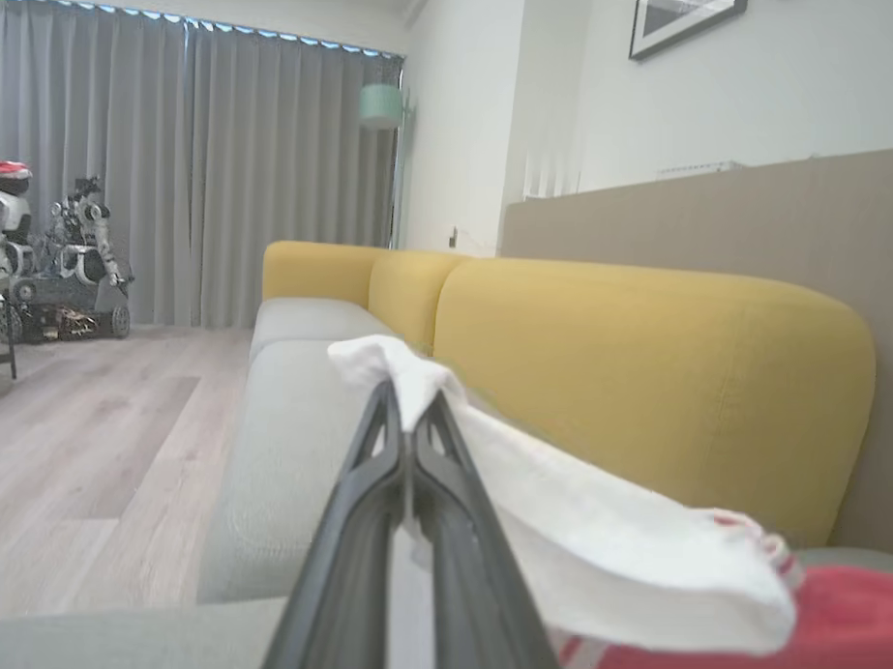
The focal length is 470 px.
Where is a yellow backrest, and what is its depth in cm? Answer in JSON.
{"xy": [690, 375], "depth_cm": 63.1}
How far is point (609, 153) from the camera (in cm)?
167.1
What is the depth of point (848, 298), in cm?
71.6
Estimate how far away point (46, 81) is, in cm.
299.5
